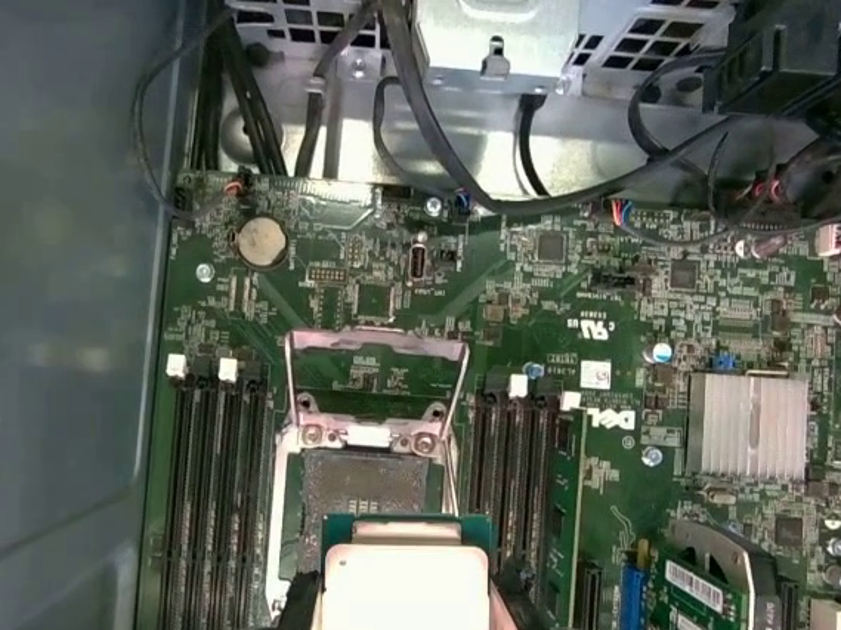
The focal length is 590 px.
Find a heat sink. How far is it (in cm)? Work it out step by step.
Location: (747, 423)
Edge pixels: (687, 425), (805, 428)
Size in the image = √((805 - 687)² + (428 - 425)²) = 118 px
Physical size ≈ 4.7 cm
Distance from the camera = focal length · physical size / size in the image = 590 · 4.7 / 118 = 23.5 cm
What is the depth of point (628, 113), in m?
0.244
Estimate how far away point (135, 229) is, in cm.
22.0
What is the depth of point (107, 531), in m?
0.215
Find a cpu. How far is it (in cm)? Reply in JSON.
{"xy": [402, 623], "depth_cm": 14.9}
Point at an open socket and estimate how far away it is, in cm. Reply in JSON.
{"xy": [367, 499], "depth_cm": 24.4}
